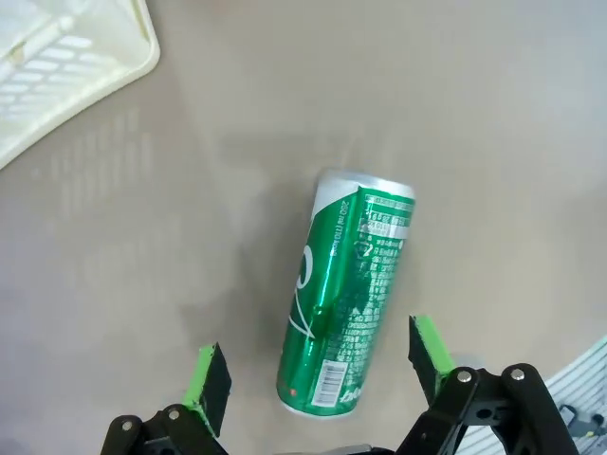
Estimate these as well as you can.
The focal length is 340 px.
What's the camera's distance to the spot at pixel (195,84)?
Estimated at 18.5 cm.

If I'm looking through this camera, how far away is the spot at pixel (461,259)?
Looks like 23.2 cm.

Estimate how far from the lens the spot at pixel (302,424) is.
The spot at pixel (302,424) sits about 22.3 cm away.

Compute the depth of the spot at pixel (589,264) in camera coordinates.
26.7 cm, roughly.

